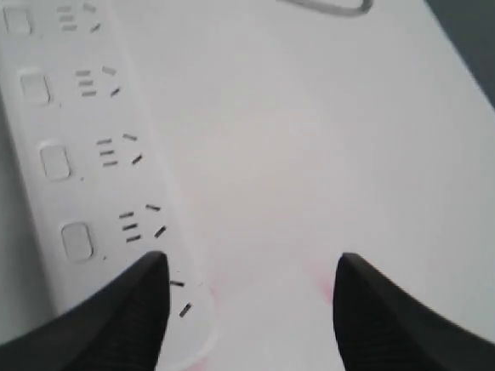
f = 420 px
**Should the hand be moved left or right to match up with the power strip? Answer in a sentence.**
Measured against the claw, the power strip lies left.

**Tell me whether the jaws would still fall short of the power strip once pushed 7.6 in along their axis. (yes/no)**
no

